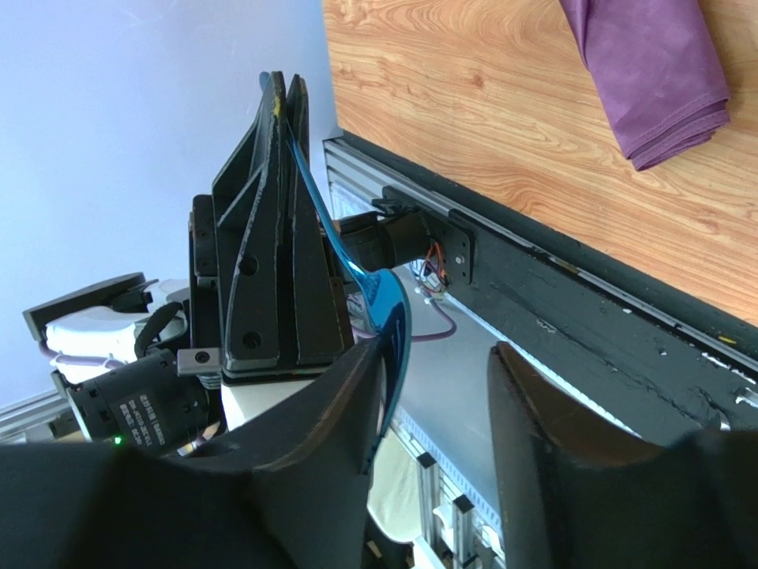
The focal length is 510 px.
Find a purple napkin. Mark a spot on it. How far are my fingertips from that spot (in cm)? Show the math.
Where the fingertips would meet: pixel (432, 341), depth ≈ 14.9 cm
Purple napkin: pixel (650, 58), depth ≈ 32.3 cm
Forward = object depth - fingertip depth = 32.3 - 14.9 = 17.4 cm
Right of the fingertips ≈ 13.8 cm
Down from the fingertips ≈ -16.1 cm
Straight-line distance = sqrt(forward^2 + right^2 + down^2) = sqrt(17.4^2 + 13.8^2 + (-16.1)^2) = 27.4 cm
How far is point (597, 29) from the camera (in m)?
0.348
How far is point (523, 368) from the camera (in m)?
0.110
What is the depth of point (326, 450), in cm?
7.9
